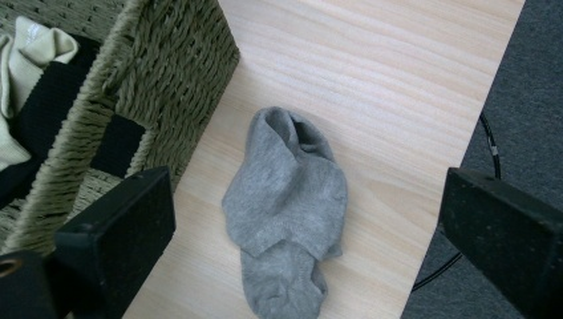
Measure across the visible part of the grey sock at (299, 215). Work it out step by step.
Actual size ~ 9.0 cm
Edges: (224, 207), (342, 221)
Size in pixels = sqrt((342 - 224)**2 + (221 - 207)**2) = 119 px
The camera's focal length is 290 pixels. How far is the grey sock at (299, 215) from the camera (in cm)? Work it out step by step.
Distance from the camera = focal length * actual size / size in pixels = 290 * 9.0 / 119 = 21.9 cm
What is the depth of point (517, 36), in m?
0.88
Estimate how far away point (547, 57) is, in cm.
86.7
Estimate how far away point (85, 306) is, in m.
0.06
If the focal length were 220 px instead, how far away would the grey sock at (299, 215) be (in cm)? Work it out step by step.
Distance from the camera = focal length * actual size / size in pixels = 220 * 9.0 / 119 = 16.6 cm
